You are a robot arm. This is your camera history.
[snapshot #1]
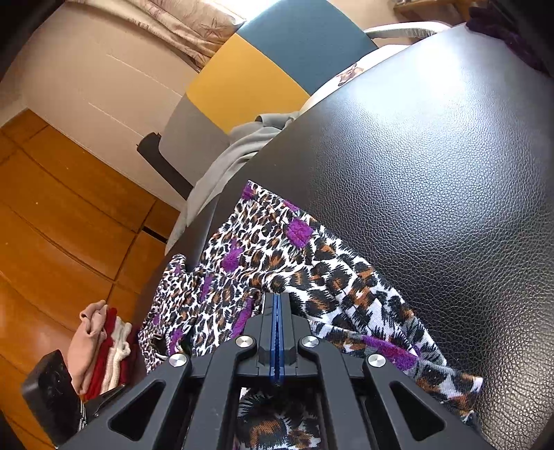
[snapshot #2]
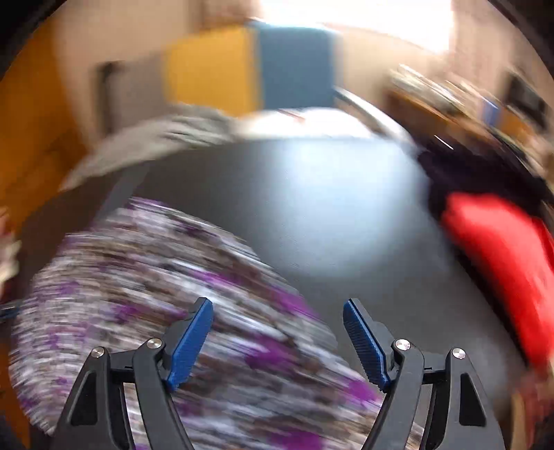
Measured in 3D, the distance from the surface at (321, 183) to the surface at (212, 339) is 23 cm.
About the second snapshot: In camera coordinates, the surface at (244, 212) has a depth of 25 cm.
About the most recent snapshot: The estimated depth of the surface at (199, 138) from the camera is 64 cm.
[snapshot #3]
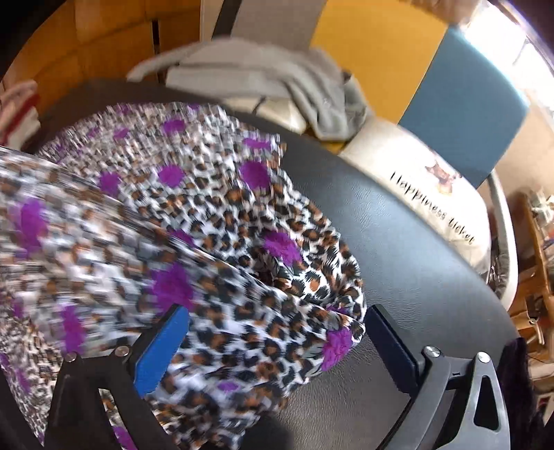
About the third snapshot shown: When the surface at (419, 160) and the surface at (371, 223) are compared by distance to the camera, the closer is the surface at (371, 223).
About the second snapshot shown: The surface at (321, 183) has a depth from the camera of 28 cm.
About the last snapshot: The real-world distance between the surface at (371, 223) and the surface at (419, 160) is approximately 36 cm.
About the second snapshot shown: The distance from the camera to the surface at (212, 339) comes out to 15 cm.
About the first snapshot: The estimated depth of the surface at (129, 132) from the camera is 98 cm.
